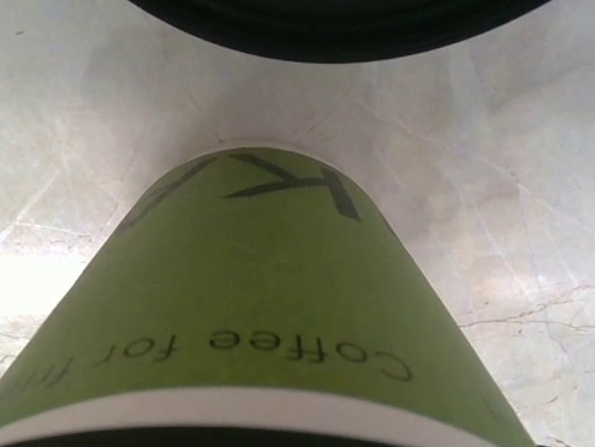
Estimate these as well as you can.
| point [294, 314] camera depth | 7 cm |
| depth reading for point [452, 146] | 13 cm |
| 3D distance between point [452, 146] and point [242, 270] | 8 cm |
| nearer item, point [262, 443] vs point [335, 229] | point [262, 443] |
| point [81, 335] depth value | 7 cm |
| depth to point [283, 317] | 7 cm |
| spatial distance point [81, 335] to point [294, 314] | 3 cm |
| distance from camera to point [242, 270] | 7 cm |
